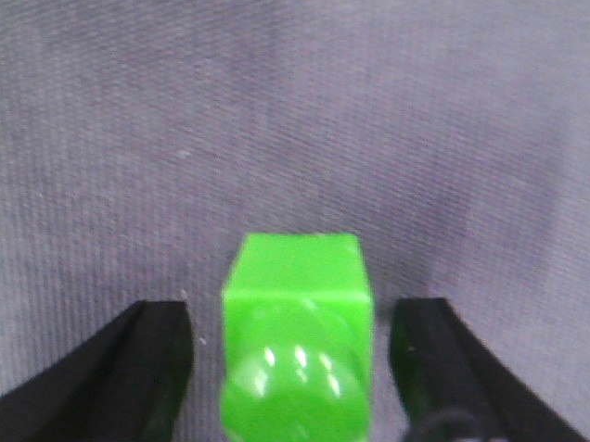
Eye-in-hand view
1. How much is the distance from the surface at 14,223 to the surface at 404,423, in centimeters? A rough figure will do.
about 13 cm
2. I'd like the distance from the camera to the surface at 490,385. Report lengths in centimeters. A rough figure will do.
about 8 cm
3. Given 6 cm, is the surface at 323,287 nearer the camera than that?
no
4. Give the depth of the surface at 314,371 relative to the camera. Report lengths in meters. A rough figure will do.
about 0.08 m
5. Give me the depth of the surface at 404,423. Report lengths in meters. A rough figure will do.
about 0.14 m
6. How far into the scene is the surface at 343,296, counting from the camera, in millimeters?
about 96 mm
